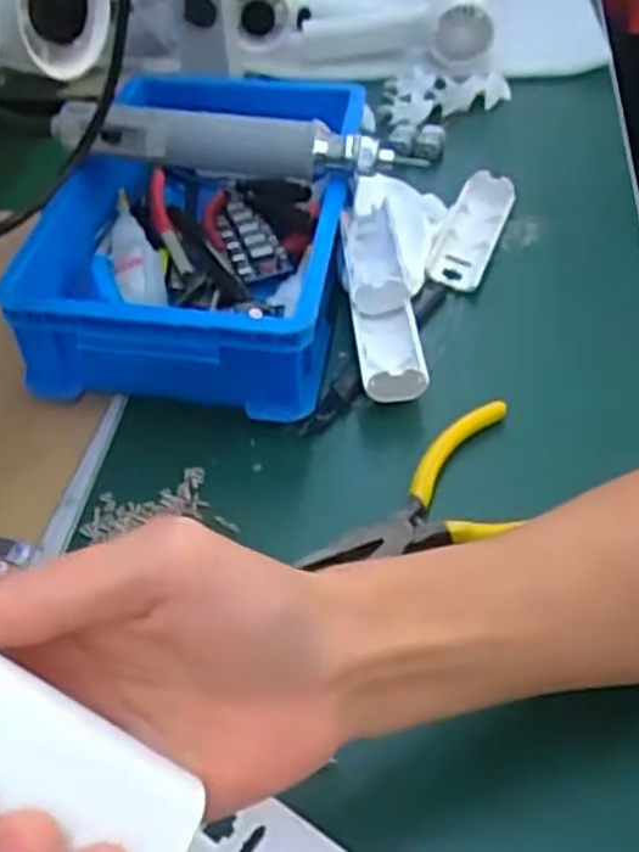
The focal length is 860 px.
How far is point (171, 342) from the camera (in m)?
0.508
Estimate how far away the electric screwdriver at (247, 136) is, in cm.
50.5
